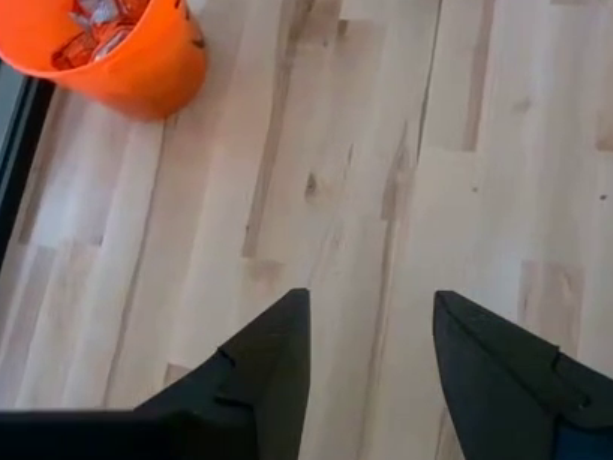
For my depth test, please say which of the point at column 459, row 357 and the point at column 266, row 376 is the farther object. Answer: the point at column 459, row 357
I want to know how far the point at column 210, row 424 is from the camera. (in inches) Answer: 1.7 inches
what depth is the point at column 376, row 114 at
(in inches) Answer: 15.9 inches
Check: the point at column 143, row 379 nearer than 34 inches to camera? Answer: yes
